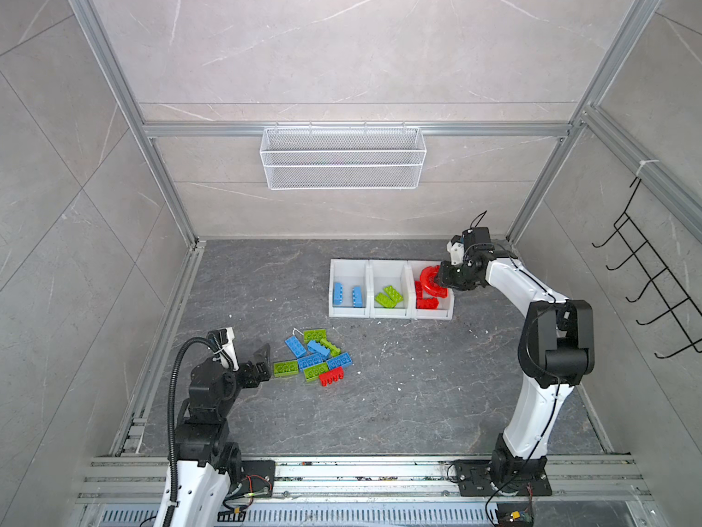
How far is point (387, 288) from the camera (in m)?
1.069
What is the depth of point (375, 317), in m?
1.012
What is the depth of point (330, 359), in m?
0.920
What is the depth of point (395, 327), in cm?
100.4
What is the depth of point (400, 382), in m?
0.895
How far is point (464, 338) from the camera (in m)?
0.982
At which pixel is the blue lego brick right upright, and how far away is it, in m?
(338, 287), 1.051 m
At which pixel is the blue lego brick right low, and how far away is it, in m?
(357, 297), 1.031 m
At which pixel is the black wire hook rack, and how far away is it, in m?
(657, 275), 0.688 m
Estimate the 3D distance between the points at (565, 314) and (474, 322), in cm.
46.2
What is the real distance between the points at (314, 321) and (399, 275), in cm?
31.8
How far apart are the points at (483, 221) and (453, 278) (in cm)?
45.5
